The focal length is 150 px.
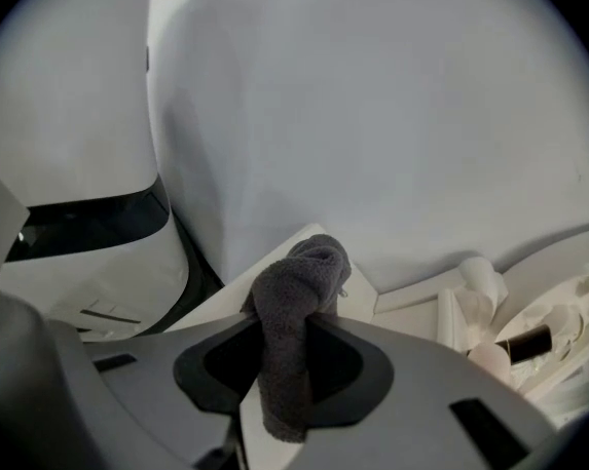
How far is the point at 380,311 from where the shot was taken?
161 millimetres

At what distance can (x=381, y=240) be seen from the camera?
0.159 m

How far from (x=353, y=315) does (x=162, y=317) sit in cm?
66.5

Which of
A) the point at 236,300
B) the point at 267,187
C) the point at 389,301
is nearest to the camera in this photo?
the point at 236,300

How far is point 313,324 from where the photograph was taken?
0.259ft

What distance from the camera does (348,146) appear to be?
133 millimetres

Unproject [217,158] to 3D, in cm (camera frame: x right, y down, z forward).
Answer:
(-14.4, -14.6, 25.7)

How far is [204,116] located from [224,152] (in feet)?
0.293

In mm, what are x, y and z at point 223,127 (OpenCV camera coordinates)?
(-113, -176, 210)

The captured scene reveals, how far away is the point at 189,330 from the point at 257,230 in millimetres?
241

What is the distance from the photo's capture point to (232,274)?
1.782 ft

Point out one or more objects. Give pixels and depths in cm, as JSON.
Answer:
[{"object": "dark grey cloth", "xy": [298, 285], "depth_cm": 8.9}]

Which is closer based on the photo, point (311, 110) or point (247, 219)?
point (311, 110)

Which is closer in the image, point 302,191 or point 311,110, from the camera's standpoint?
point 311,110

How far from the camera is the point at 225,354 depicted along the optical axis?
5.7cm

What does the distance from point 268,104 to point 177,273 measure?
1.726ft

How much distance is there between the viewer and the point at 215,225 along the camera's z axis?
41.5 centimetres

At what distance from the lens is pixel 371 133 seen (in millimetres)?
117
